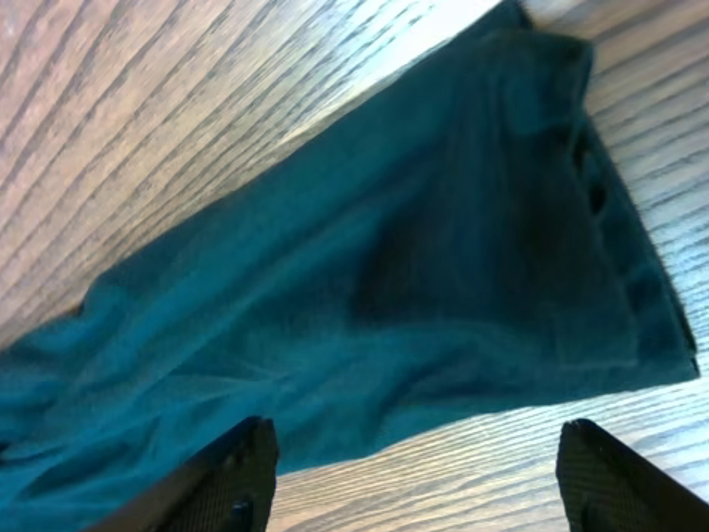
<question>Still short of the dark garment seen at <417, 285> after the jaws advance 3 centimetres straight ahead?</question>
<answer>Yep.</answer>
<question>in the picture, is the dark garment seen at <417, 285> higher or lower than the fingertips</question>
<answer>Higher.</answer>
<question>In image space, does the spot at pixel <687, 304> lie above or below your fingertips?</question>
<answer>Above.</answer>
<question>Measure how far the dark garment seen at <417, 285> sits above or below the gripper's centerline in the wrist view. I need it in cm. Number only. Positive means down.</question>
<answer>-0.1</answer>
